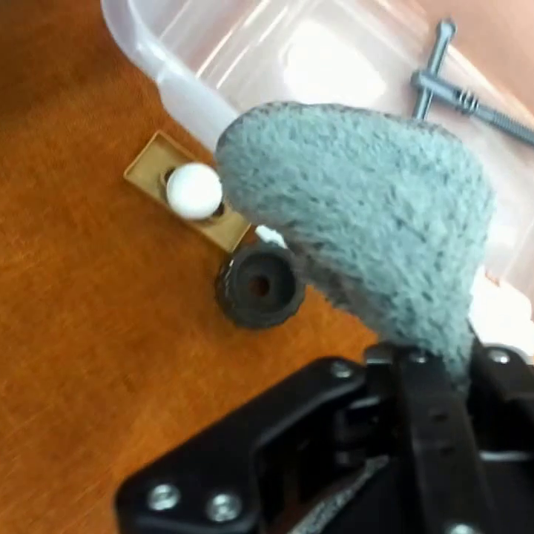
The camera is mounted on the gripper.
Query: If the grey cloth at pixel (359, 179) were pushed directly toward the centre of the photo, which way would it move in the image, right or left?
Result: Left
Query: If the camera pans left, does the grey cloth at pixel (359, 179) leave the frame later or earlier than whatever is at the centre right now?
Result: Earlier
